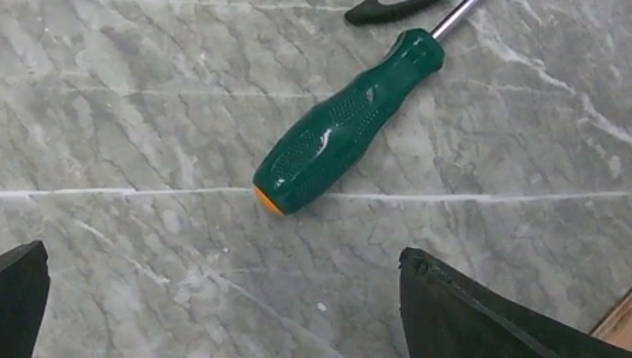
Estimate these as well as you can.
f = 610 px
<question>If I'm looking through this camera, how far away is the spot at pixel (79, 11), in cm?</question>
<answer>I'd say 22.8 cm.</answer>
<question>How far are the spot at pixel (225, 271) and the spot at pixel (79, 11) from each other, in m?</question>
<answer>They're about 0.119 m apart.</answer>
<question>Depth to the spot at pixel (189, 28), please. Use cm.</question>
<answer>23.6 cm.</answer>
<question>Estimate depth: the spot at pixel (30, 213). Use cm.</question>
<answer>23.8 cm or so.</answer>
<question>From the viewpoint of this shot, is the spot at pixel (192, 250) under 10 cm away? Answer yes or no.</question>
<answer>no</answer>
